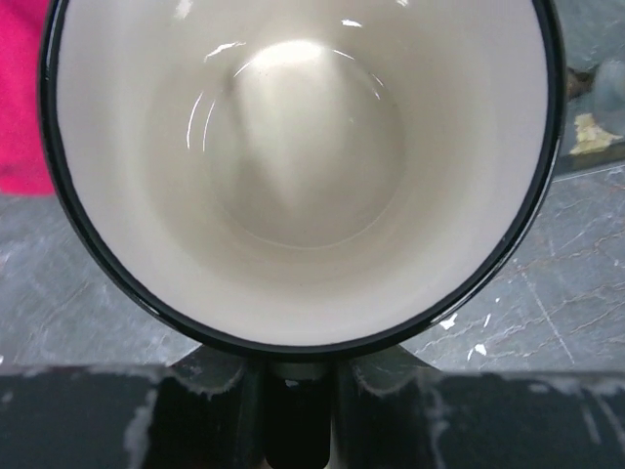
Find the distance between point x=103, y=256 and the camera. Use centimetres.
8.3 cm
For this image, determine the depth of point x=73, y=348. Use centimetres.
24.7 cm
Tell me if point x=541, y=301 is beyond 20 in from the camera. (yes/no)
No
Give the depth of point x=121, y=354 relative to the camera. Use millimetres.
247 mm
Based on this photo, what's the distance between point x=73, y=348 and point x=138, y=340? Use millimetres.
39 mm
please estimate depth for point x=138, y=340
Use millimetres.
246 mm
